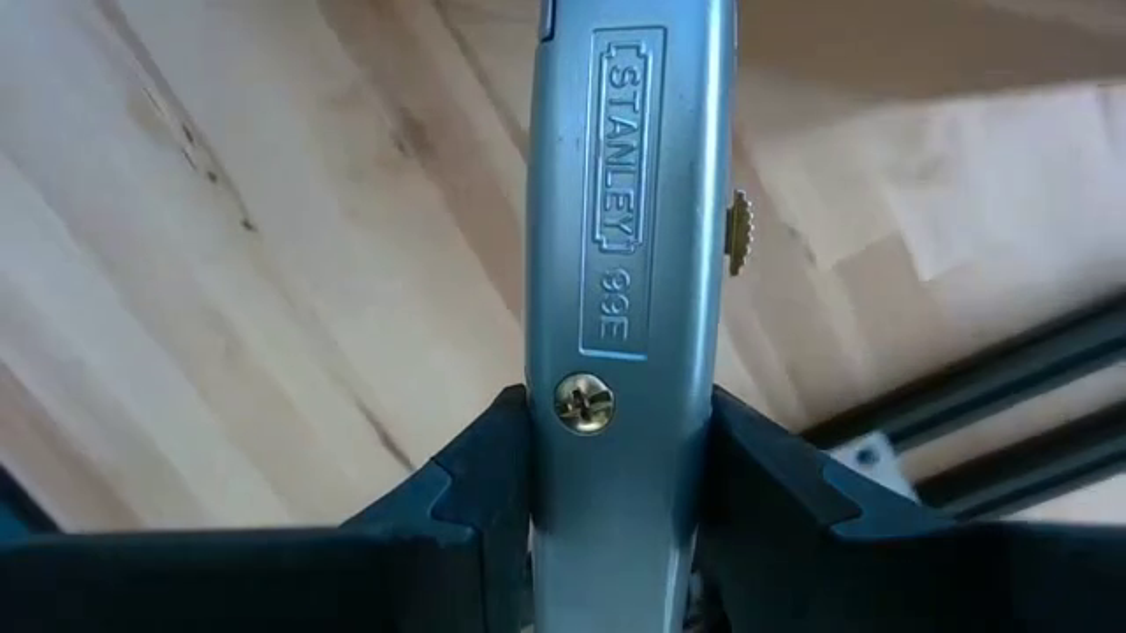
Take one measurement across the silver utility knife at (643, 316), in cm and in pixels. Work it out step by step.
Real size ~ 2.9 cm
Opposite edges: (527, 310), (717, 320)
Apparent size = sqrt((717 - 527)**2 + (320 - 310)**2) = 190 px
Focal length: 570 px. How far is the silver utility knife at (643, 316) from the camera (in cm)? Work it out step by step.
Distance = focal length * real size / apparent size = 570 * 2.9 / 190 = 8.7 cm
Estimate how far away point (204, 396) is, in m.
0.311
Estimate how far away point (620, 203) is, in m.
0.083
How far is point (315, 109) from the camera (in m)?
0.260
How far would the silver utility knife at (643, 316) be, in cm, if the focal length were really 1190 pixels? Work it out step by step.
Distance = focal length * real size / apparent size = 1190 * 2.9 / 190 = 18.2 cm
